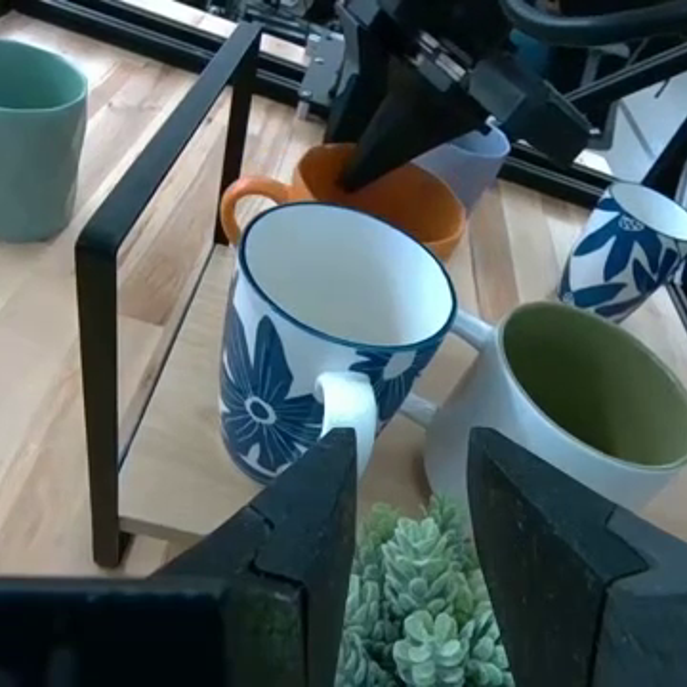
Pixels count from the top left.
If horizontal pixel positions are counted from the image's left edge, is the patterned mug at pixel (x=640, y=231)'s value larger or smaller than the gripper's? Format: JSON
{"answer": "larger"}
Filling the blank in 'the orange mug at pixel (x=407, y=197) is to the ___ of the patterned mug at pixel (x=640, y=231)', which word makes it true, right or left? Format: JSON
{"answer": "left"}
